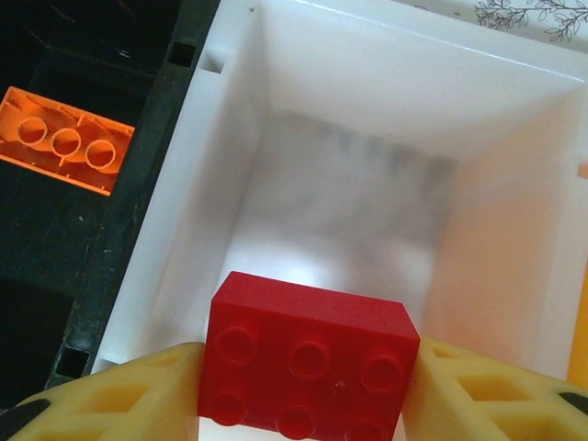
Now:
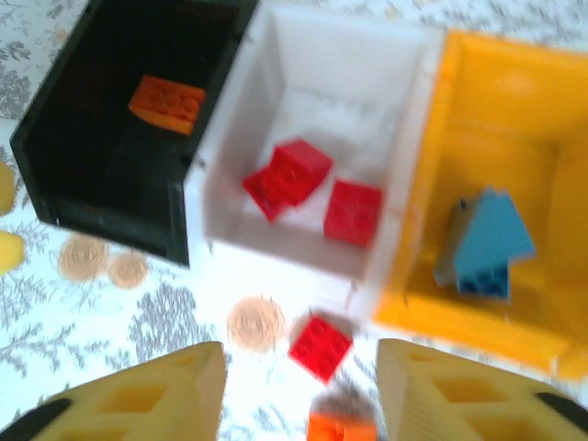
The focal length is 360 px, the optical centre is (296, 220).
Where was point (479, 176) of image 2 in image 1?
hidden
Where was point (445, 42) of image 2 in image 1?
out of view
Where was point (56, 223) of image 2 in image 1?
out of view
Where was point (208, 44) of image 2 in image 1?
[130, 37]
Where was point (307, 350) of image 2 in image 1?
out of view
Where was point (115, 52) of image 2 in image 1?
out of view
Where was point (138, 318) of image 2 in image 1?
out of view
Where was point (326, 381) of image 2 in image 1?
out of view
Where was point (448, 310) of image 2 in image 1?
out of view
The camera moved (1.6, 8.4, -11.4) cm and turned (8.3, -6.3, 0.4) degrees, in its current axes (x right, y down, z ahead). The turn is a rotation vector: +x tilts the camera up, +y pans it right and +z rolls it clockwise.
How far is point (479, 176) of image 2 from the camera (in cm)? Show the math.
Same point in image 1: hidden, so can't triangulate
Depth ≈ 26.7 cm
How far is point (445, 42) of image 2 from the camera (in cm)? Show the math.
Same point in image 1: out of view, so can't triangulate
Depth ≈ 21.4 cm
